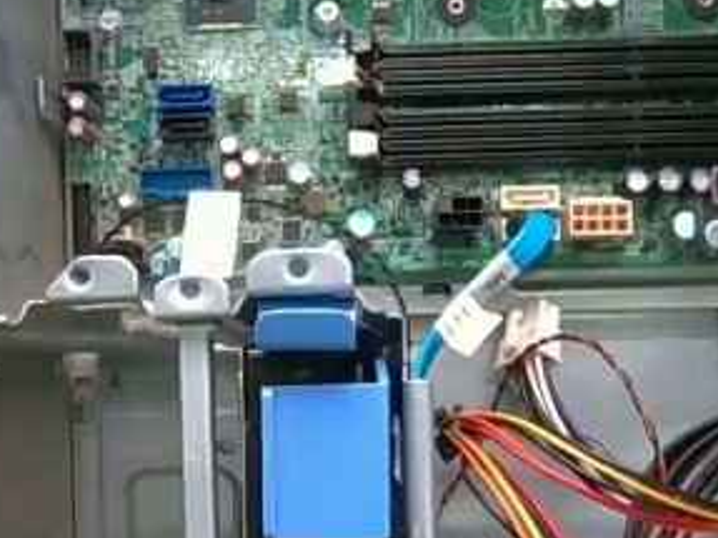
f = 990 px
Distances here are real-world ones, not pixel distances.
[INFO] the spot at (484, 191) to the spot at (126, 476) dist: 14 centimetres
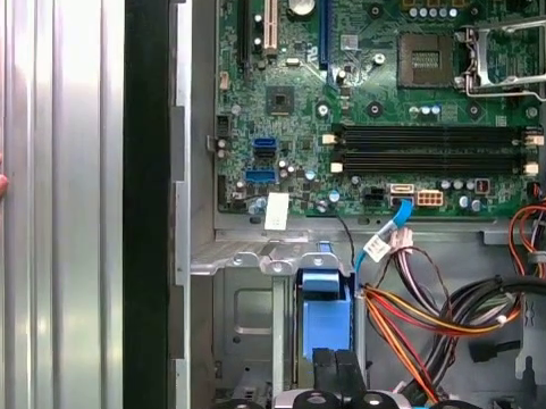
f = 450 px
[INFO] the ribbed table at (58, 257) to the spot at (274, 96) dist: 22 centimetres
